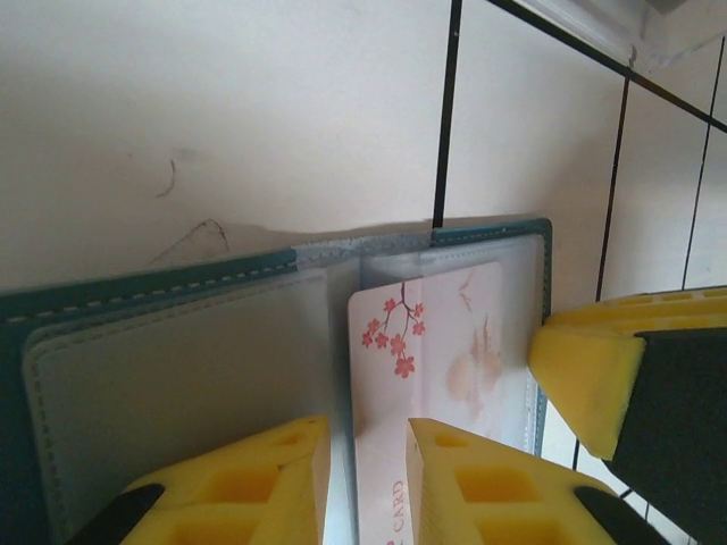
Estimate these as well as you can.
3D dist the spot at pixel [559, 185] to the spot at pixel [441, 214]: 60 mm
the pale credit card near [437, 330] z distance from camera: 121 mm
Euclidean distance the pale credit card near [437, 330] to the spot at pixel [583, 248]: 87 mm
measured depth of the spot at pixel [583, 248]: 172 mm
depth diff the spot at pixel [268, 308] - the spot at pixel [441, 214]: -28 mm
